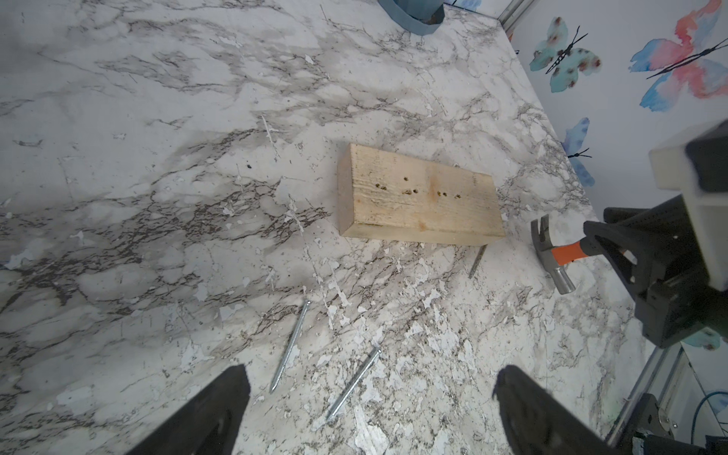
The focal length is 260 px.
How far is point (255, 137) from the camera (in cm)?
25.0
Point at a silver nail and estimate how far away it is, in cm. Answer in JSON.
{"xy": [299, 323], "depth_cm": 21.7}
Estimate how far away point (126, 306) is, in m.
0.176
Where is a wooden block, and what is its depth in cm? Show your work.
Location: (410, 200)
Opposite edges: (418, 241), (424, 160)
Size in pixels = √((424 - 418)² + (241 - 160)²) = 81 px
Actual size ≈ 8.4 cm
Distance = focal length × actual size / size in pixels = 260 × 8.4 / 81 = 27.0 cm
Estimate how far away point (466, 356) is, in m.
0.285
